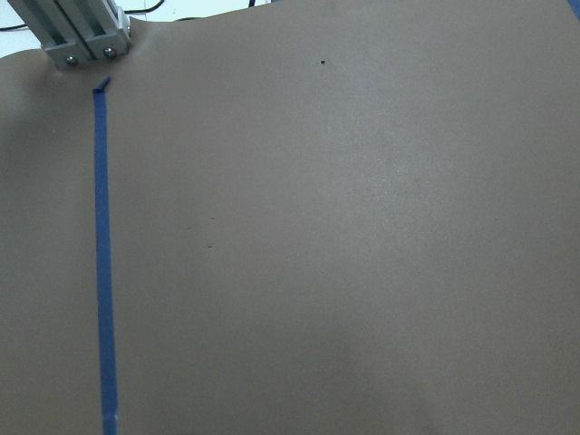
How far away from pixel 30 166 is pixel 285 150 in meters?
0.20

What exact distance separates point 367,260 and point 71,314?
0.20 meters

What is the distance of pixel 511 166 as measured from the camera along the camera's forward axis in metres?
0.29

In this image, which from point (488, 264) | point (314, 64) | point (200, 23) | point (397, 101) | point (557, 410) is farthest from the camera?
point (200, 23)

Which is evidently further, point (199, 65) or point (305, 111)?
point (199, 65)

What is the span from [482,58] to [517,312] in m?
0.20

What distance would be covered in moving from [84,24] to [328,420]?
0.34 m

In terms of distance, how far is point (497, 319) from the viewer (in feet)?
0.84

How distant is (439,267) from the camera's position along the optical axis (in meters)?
0.27

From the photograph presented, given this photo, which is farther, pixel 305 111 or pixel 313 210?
pixel 305 111

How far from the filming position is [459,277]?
268 millimetres

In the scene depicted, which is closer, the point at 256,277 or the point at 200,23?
the point at 256,277

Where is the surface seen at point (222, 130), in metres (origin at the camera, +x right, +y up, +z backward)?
(-0.054, 0.067, -0.328)

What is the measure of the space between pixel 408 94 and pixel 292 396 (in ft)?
0.77

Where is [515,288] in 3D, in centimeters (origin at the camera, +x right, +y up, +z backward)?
(14.0, -4.5, -26.2)

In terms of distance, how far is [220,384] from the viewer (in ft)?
0.84

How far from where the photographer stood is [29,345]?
0.27m

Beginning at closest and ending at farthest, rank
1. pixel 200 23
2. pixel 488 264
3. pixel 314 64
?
pixel 488 264 < pixel 314 64 < pixel 200 23

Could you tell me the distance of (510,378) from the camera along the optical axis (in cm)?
24.3

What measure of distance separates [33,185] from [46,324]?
4.40 inches

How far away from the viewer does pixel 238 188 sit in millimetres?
307

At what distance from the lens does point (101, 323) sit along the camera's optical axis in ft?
0.91

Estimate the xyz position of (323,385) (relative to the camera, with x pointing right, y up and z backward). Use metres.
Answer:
(0.019, -0.101, -0.250)
